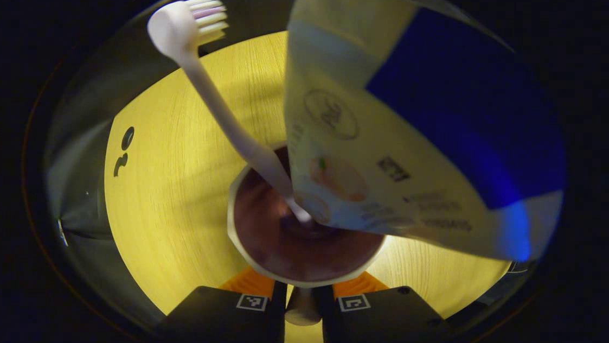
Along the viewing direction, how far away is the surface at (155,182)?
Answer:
7.2 in
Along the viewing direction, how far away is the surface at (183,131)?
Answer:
7.6 in
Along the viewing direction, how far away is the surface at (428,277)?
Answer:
5.3 in
